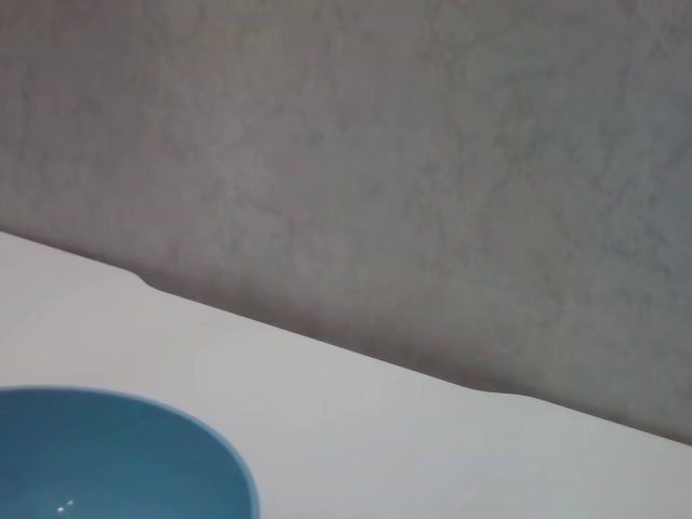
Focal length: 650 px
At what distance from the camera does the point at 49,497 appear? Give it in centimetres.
Approximately 31.8 centimetres
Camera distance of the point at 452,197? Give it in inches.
Approximately 22.6 inches
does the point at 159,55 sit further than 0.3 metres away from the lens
Yep
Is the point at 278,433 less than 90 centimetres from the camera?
Yep
